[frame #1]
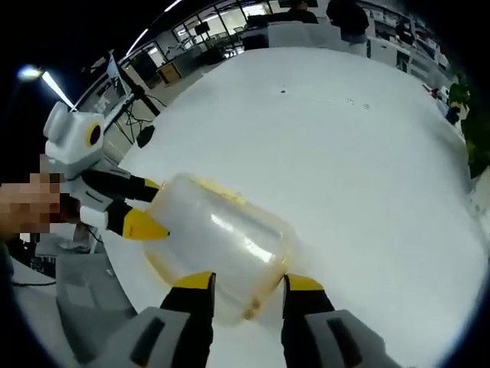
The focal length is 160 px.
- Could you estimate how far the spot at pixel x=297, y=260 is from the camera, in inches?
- The spot at pixel x=297, y=260 is at a depth of 6.9 inches.
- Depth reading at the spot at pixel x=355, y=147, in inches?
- The estimated depth of the spot at pixel x=355, y=147 from the camera is 8.5 inches.
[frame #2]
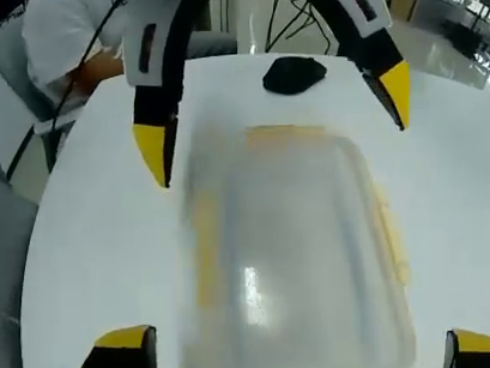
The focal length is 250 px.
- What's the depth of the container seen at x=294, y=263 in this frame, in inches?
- From the viewpoint of this photo, the container seen at x=294, y=263 is 7.8 inches away.
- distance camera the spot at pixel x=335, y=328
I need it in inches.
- The spot at pixel x=335, y=328 sits 6.4 inches from the camera.
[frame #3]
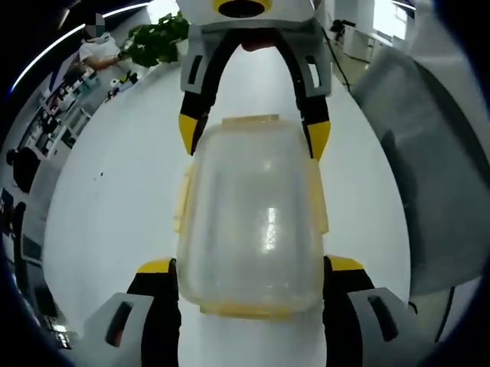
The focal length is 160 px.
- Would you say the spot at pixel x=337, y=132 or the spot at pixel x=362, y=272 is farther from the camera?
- Checking the spot at pixel x=337, y=132 against the spot at pixel x=362, y=272, the farther from the camera turns out to be the spot at pixel x=337, y=132.
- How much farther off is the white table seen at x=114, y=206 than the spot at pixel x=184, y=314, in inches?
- Along the depth axis, the white table seen at x=114, y=206 lies beyond the spot at pixel x=184, y=314 by 3.3 inches.
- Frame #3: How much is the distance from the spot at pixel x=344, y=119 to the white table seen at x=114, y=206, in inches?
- Going straight from the spot at pixel x=344, y=119 to the white table seen at x=114, y=206 covers 17.9 inches.
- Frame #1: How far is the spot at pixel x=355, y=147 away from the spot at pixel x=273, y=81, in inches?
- The 3D distance between the spot at pixel x=355, y=147 and the spot at pixel x=273, y=81 comes to 12.6 inches.
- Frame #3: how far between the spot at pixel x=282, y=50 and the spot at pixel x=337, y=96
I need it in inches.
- Taking depth into account, the spot at pixel x=282, y=50 and the spot at pixel x=337, y=96 are 10.7 inches apart.
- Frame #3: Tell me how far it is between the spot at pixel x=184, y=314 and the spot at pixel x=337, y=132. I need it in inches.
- The spot at pixel x=337, y=132 lies at a distance from the spot at pixel x=184, y=314 of about 13.7 inches.
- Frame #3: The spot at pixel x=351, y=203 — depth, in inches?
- The spot at pixel x=351, y=203 is at a depth of 7.0 inches.
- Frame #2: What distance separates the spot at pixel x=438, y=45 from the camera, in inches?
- The spot at pixel x=438, y=45 appears at a camera distance of 97.5 inches.
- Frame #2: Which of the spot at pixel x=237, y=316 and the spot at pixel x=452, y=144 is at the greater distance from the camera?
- Of the spot at pixel x=237, y=316 and the spot at pixel x=452, y=144, the one sitting further away is the spot at pixel x=452, y=144.
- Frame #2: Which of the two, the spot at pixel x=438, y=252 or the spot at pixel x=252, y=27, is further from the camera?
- Between the spot at pixel x=438, y=252 and the spot at pixel x=252, y=27, the greater distance from the camera belongs to the spot at pixel x=252, y=27.
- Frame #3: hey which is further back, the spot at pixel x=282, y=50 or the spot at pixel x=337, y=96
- Between the spot at pixel x=282, y=50 and the spot at pixel x=337, y=96, the one lying at greater depth is the spot at pixel x=337, y=96.
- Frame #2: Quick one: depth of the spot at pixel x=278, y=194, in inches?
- The depth of the spot at pixel x=278, y=194 is 9.3 inches.
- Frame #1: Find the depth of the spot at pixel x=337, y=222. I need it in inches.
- The spot at pixel x=337, y=222 appears at a camera distance of 7.1 inches.
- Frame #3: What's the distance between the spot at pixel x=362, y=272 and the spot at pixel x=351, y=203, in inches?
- The spot at pixel x=362, y=272 and the spot at pixel x=351, y=203 are 5.2 inches apart.
